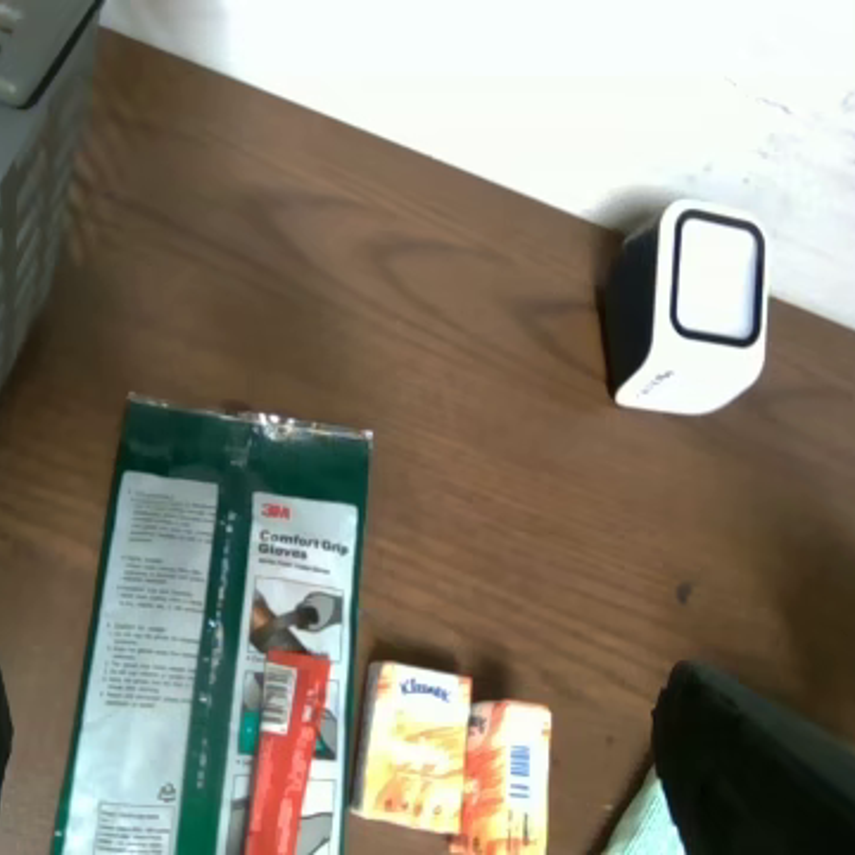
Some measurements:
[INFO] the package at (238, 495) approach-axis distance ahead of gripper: 29.2 cm
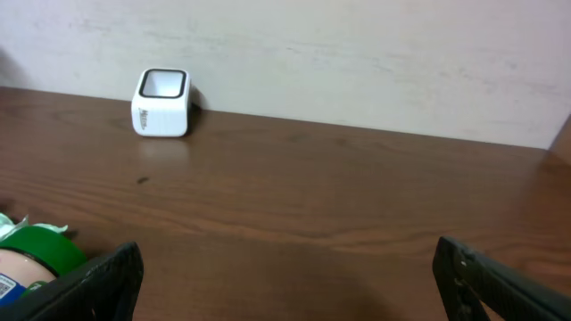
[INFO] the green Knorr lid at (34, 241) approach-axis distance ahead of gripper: 9.5 cm
